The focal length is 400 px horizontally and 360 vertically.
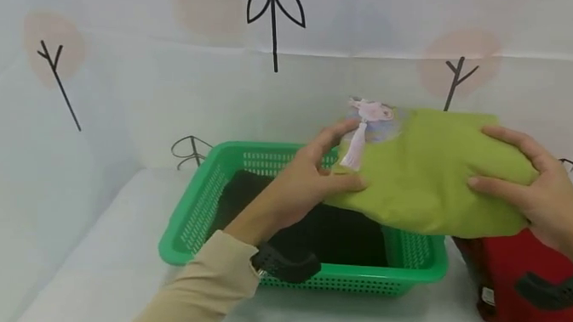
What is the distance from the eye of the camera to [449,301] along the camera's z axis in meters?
0.532

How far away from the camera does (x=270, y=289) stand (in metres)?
0.567

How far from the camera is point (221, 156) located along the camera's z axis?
649mm

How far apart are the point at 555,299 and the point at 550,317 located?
16.4cm

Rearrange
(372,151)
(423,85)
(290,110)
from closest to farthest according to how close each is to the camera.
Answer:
1. (372,151)
2. (423,85)
3. (290,110)

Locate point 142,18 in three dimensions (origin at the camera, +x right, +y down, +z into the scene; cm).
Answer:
(-20.2, -22.3, 56.7)

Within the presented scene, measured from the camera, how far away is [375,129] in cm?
46.5

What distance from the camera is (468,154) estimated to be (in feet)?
1.363

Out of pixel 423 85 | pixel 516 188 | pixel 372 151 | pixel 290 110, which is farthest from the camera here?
pixel 290 110

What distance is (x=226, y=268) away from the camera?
370 millimetres

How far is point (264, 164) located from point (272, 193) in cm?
31.0

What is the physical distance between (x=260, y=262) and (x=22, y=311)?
0.373 metres

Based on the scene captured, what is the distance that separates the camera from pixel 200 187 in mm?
598

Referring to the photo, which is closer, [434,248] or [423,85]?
[434,248]

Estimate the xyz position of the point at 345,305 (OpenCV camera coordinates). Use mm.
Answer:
(79, 211, 540)

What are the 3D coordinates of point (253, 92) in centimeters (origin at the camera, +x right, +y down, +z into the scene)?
(-5.0, -11.8, 61.6)

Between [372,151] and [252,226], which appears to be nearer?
[252,226]

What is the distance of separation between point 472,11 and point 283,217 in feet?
1.183

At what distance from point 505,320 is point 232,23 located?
1.789 feet

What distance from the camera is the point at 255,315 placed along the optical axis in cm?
53.7

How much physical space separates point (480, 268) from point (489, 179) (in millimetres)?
207

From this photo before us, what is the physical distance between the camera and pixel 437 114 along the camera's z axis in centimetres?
46.9

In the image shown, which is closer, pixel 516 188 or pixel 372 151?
pixel 516 188
